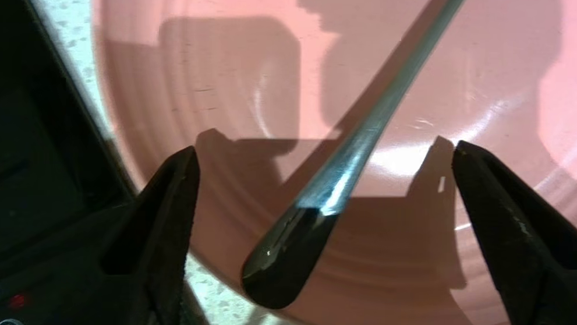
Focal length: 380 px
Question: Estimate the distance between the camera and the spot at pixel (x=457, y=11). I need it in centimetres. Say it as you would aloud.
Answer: twelve centimetres

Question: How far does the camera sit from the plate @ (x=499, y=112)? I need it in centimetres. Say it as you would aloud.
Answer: thirteen centimetres

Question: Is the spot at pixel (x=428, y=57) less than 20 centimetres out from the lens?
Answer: yes

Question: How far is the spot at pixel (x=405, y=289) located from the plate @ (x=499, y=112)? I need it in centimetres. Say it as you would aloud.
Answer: seven centimetres

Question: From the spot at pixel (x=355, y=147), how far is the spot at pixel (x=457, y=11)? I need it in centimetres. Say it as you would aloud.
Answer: six centimetres

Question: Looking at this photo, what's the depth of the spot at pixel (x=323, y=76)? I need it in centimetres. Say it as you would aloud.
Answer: thirteen centimetres

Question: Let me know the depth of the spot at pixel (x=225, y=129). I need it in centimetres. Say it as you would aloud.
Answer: thirteen centimetres

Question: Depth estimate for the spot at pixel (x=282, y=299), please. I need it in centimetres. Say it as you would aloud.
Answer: eleven centimetres

